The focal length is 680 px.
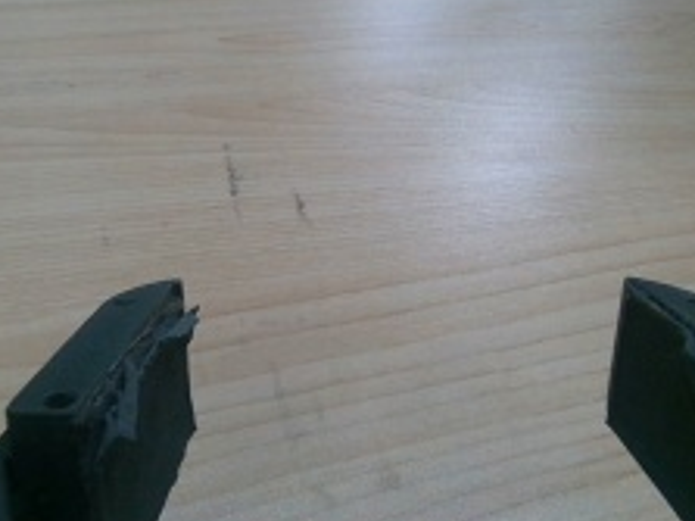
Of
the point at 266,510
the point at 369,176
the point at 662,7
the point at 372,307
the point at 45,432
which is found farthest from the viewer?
the point at 662,7

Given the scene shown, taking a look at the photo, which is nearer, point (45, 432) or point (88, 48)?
point (45, 432)

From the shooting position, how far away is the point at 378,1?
13.76 inches

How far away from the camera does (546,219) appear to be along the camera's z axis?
235mm

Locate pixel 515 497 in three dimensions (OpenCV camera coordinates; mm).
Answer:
(40, 56, 159)

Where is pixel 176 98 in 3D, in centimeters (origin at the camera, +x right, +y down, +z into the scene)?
(-6.8, -6.4, 27.0)

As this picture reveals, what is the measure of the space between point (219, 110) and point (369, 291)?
0.109 metres

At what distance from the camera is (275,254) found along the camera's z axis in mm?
211

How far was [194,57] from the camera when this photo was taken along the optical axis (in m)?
0.295

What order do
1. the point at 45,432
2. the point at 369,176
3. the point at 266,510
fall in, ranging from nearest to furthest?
the point at 45,432 < the point at 266,510 < the point at 369,176

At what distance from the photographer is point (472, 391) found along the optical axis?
180 mm

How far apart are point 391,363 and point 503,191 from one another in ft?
0.298

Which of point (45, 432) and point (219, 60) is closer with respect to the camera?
point (45, 432)

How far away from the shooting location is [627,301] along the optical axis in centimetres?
9.8

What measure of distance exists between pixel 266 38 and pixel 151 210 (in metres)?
0.126

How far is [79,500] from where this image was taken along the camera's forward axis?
66 millimetres

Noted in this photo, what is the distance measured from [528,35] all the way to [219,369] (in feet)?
0.798

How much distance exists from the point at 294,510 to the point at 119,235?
106 millimetres

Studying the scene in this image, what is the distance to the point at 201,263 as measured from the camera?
0.676 ft

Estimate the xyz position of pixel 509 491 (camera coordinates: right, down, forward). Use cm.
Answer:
(3.9, 5.5, 16.0)

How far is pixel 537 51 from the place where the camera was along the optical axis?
325 mm

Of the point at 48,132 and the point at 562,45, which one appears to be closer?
the point at 48,132

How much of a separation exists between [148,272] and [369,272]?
0.219 ft
